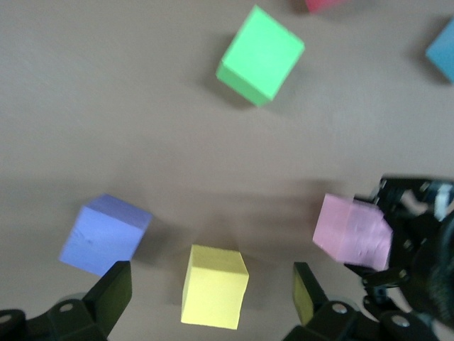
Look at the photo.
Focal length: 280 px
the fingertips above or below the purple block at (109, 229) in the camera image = below
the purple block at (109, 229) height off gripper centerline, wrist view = up: 0.002 m
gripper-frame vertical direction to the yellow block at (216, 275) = down
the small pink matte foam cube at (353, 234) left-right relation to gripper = right
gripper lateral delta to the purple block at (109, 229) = left: 0.102 m
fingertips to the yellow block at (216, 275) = 0.117 m
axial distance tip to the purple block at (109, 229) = 0.093 m
